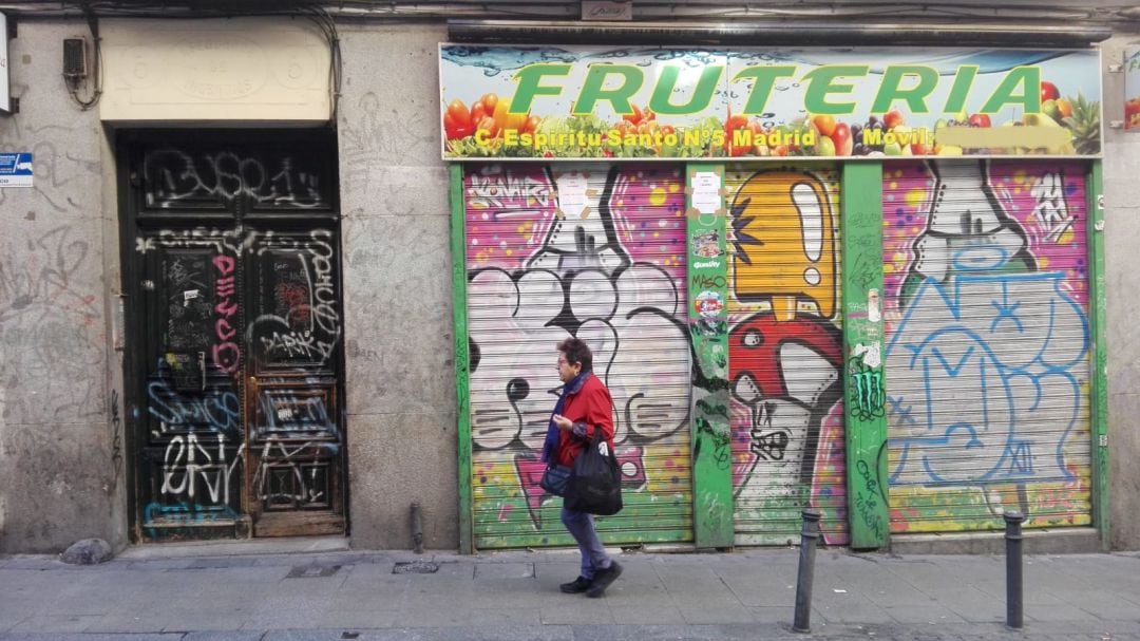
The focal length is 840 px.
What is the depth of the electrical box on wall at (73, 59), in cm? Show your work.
Endpoints: (75, 37), (75, 80)
True span ≈ 35.7 cm
Span in the image = 80 − 37 = 43 px
Distance from the camera = focal length × true span ÷ span in the image = 840 × 35.7 ÷ 43 = 697.4 cm
